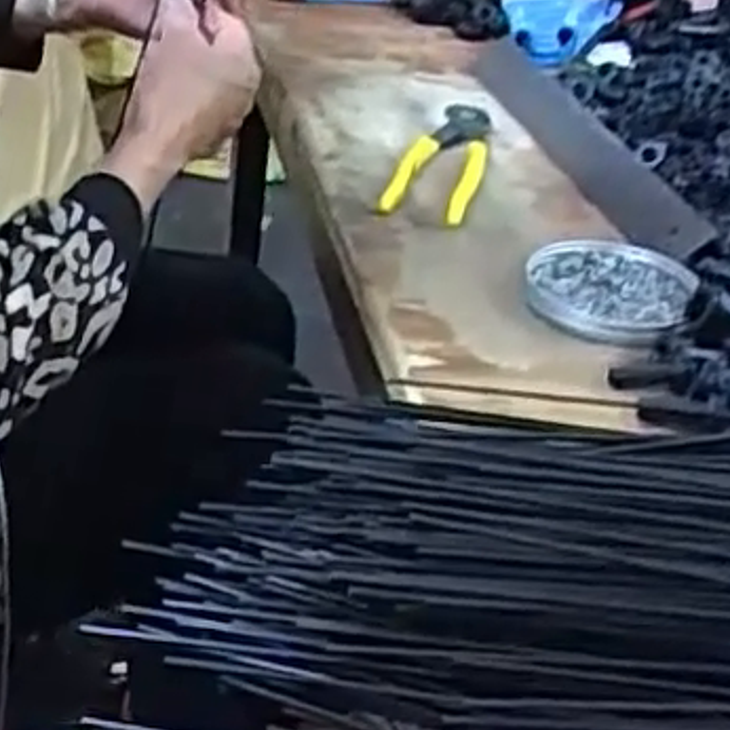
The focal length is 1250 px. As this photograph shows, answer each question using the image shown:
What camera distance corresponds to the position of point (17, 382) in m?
0.61

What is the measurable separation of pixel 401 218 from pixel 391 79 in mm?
218

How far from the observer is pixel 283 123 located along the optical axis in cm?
86.1

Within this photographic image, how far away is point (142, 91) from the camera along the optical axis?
2.482 ft

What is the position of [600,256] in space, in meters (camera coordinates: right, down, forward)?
(0.125, -0.057, 0.703)

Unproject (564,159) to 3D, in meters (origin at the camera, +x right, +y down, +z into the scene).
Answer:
(0.126, -0.131, 0.840)

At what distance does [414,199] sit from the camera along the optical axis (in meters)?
0.77

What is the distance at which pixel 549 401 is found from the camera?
56.6cm

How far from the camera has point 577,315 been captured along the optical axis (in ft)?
2.16

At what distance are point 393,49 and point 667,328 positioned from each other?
416 mm

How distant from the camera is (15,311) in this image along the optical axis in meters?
0.60

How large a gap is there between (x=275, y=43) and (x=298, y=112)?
0.562ft

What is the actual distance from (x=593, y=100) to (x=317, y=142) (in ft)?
0.65

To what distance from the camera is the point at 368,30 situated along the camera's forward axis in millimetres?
992

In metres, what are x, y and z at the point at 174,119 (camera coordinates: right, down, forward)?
(-0.112, -0.142, 0.735)

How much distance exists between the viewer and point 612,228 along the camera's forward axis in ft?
2.46

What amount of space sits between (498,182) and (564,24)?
0.26 meters
